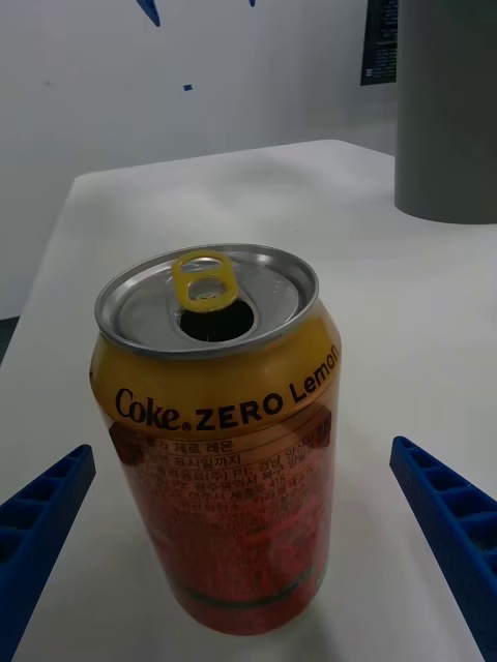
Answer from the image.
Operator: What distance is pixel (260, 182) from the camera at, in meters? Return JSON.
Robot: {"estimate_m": 0.716}
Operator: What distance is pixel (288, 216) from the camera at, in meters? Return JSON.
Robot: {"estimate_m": 0.551}
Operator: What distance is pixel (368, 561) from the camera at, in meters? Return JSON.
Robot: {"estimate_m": 0.165}
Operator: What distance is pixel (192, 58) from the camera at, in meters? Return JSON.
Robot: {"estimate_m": 1.579}
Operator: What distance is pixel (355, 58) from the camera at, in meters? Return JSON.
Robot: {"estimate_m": 1.723}
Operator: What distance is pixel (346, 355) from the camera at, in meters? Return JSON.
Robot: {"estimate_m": 0.282}
